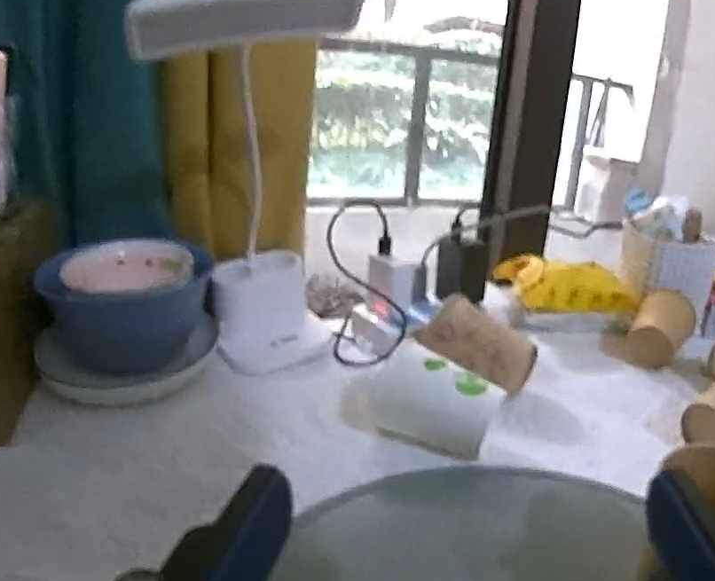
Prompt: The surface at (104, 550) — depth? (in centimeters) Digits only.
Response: 26.4

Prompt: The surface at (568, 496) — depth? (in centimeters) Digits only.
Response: 32.1

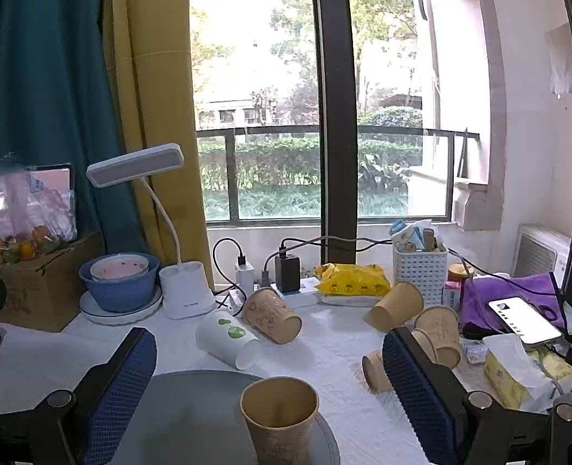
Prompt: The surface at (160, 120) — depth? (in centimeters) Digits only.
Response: 54.6

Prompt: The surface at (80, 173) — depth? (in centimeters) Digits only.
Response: 62.5

